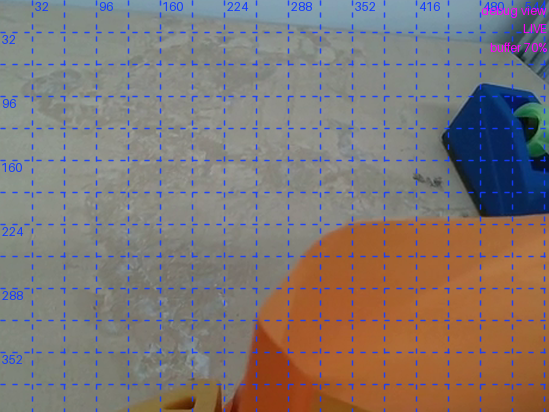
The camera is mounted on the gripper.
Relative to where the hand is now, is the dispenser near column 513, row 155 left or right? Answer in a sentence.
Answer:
With the gripper as reference, the dispenser near column 513, row 155 sits to the right.
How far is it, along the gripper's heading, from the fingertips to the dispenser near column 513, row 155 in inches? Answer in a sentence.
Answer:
To be level with the dispenser near column 513, row 155, the gripper must still advance 11.8 inches.
